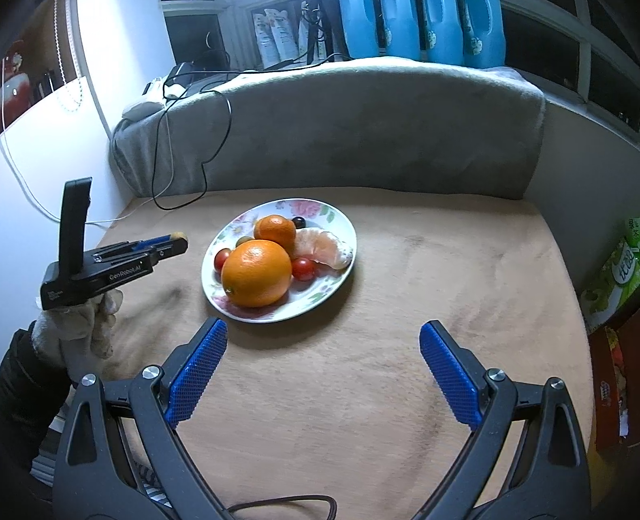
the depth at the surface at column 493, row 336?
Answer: 183 mm.
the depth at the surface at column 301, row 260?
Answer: 260 mm.
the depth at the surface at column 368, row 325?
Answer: 220 mm.
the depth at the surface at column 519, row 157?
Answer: 237 mm.
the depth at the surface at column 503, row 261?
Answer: 232 mm.
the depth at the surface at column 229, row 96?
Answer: 291 mm.
